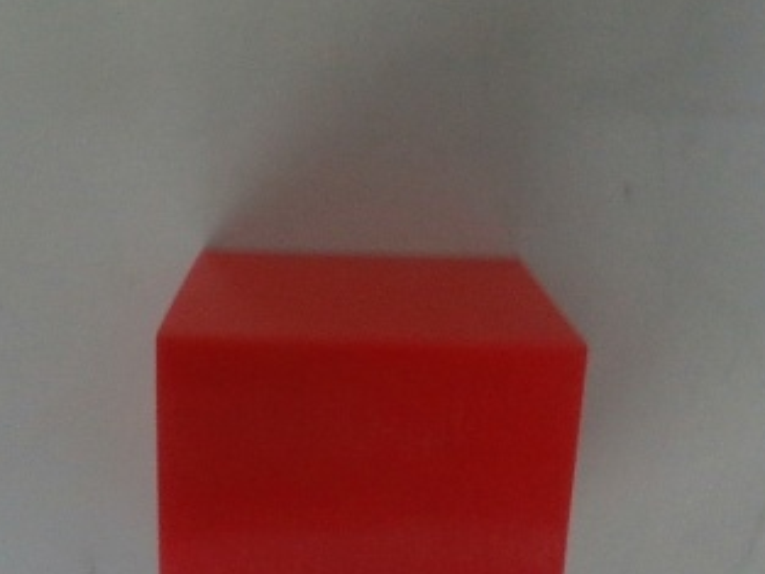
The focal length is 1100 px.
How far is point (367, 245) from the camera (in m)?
0.170
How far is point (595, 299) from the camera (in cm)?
17.2
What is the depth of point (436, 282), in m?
0.153
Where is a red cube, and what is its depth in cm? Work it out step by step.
Location: (372, 372)
Edges: (160, 478), (570, 491)
Apparent span = √((570 − 160)² + (491 − 478)²) = 410 px
Physical span ≈ 4.9 cm
Distance from the camera = focal length × physical span / apparent span = 1100 × 4.9 / 410 = 13.1 cm
